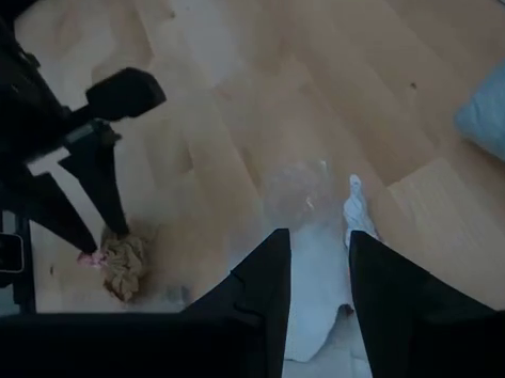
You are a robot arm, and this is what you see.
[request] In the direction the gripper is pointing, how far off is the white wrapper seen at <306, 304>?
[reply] 7.9 cm forward.
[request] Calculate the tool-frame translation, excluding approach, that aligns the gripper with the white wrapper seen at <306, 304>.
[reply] 0.4 cm right and 8.7 cm down.
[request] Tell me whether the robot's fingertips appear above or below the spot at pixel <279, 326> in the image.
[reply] Above.
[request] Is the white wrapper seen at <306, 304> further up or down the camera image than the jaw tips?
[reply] Down.
